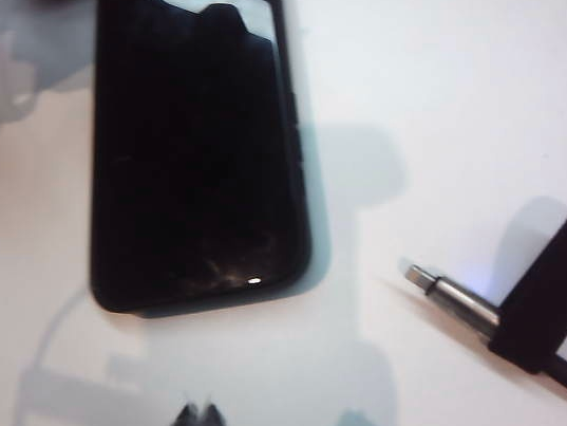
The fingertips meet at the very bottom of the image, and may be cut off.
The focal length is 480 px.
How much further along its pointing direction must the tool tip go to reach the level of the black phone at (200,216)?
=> 7.8 centimeters.
